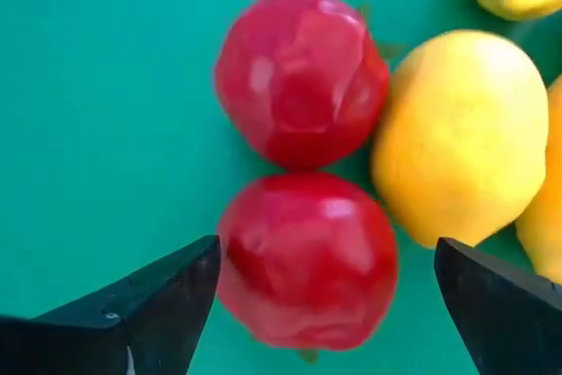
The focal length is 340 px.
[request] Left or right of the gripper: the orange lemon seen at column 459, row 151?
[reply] right
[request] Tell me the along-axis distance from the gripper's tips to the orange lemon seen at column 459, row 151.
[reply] 1.4 centimeters
